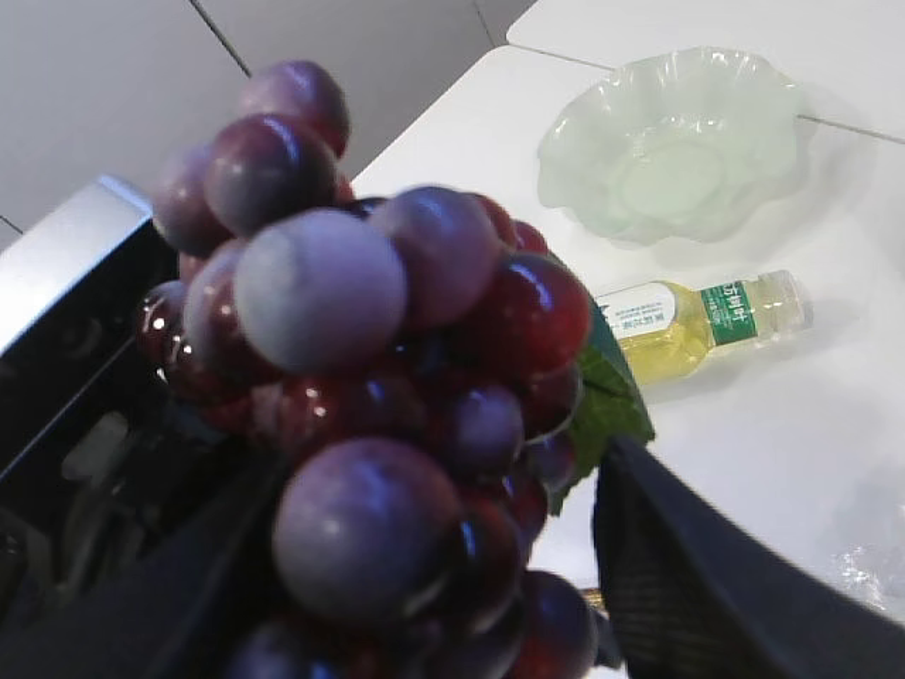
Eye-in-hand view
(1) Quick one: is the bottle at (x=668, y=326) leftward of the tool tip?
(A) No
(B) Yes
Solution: (A)
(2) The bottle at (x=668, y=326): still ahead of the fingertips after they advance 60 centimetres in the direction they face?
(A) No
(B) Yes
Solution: (A)
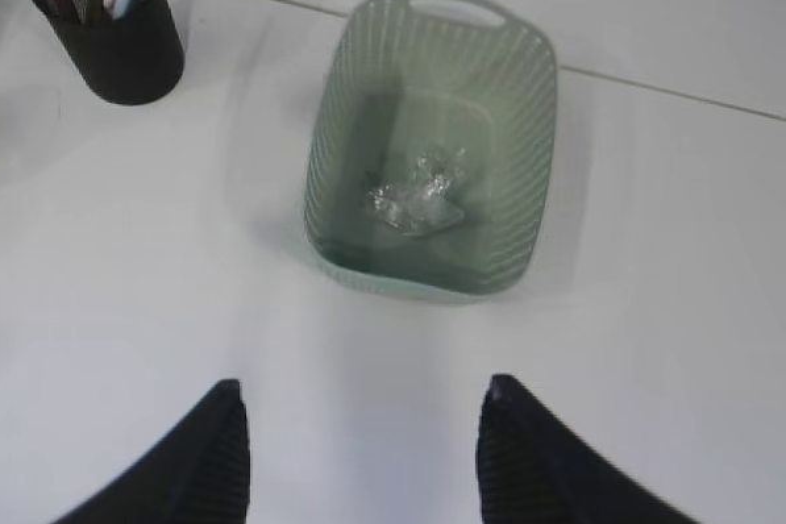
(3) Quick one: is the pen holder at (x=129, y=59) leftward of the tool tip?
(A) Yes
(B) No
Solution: (A)
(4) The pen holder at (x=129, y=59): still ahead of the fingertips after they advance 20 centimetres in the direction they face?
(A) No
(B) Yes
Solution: (B)
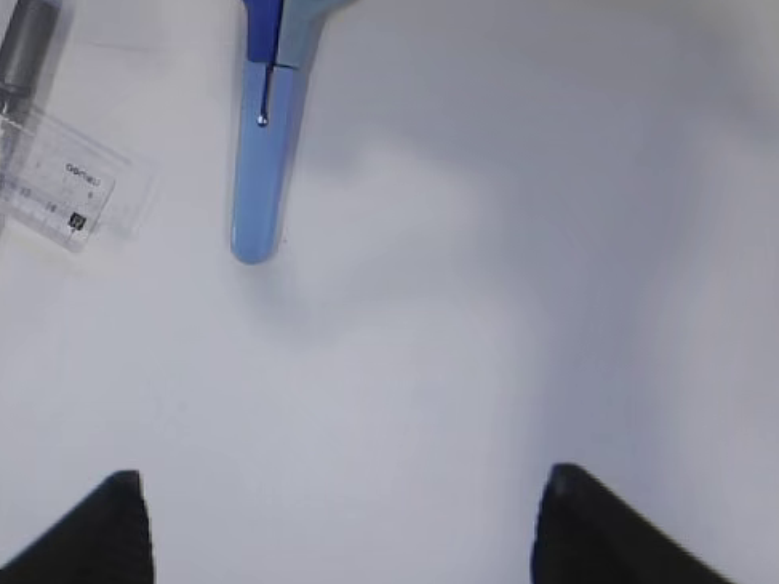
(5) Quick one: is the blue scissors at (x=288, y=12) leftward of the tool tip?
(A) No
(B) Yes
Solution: (B)
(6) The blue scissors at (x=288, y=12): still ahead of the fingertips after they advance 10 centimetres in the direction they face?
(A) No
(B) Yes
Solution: (B)
